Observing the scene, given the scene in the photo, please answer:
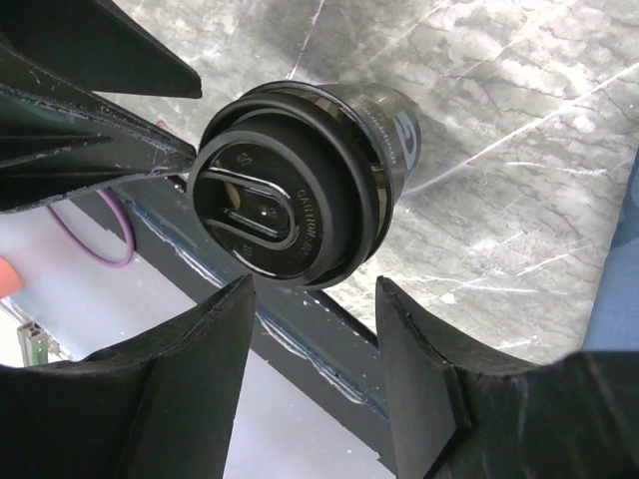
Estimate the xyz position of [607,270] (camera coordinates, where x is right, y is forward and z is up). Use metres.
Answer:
(0.149, 0.206, -0.018)

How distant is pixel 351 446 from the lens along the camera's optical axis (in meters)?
0.401

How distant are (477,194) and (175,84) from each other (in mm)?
173

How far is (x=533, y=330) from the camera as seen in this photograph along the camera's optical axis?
0.829 feet

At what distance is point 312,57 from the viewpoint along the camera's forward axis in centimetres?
24.0

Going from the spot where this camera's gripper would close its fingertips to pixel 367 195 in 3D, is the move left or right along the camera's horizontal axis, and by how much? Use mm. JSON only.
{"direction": "right", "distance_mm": 21}

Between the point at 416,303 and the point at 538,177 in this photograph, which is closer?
the point at 416,303

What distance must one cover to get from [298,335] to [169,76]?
0.252 metres

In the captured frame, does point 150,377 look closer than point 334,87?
Yes

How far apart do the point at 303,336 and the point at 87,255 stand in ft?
1.022

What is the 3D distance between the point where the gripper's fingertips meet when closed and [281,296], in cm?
20.8

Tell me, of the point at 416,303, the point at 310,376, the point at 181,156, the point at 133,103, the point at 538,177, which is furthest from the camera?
the point at 310,376

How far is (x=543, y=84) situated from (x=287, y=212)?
0.144 m

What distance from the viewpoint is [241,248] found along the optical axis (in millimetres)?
176

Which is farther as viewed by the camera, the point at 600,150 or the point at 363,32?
the point at 363,32

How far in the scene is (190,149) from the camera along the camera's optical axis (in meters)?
0.163

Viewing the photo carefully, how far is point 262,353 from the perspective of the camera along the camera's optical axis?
39.8 cm

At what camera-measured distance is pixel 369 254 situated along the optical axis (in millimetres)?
167

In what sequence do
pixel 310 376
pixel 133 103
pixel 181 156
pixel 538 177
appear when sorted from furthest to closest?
pixel 310 376 → pixel 133 103 → pixel 538 177 → pixel 181 156

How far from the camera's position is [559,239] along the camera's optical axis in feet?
0.723

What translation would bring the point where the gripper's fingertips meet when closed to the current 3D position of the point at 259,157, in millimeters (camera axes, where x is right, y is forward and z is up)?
(-20, 0, 49)

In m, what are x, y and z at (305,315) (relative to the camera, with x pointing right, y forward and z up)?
(-0.019, 0.347, -0.069)

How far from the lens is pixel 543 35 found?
18.3 centimetres

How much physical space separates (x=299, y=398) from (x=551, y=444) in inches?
15.73

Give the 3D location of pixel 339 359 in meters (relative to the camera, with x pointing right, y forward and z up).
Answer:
(0.012, 0.351, -0.109)

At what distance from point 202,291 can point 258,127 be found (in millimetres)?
289

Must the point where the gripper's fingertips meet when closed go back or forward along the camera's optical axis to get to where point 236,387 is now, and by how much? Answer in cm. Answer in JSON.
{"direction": "back", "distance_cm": 2.7}
